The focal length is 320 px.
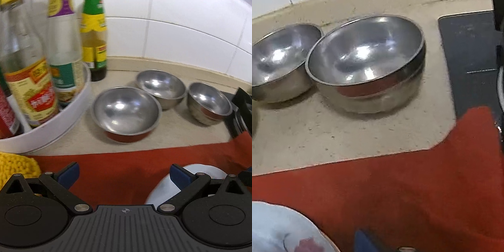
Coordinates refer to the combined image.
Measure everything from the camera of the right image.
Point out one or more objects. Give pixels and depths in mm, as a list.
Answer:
- bench [342, 134]: 294 mm

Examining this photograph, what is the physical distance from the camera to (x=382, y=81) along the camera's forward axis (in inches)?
9.61

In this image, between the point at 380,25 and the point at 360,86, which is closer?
the point at 360,86

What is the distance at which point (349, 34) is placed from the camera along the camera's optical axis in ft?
1.03

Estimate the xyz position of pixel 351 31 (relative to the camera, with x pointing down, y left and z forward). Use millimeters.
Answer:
(-96, 24, 314)

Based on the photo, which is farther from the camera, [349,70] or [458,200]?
[349,70]

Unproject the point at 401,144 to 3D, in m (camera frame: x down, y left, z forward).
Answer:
(0.015, -0.020, 0.268)

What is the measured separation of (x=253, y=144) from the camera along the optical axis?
31.6 cm

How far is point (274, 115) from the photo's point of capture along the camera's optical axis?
0.34 m

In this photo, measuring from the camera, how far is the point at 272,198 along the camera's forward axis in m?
0.25

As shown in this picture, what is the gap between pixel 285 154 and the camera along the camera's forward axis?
11.61 inches

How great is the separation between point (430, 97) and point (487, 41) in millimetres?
102

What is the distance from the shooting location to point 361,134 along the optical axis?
288 millimetres

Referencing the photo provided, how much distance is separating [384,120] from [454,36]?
5.55 inches

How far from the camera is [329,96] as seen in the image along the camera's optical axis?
0.27m

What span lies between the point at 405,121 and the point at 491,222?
0.14 metres

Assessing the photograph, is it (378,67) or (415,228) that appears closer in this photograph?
(415,228)

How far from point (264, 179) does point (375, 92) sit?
0.13 m
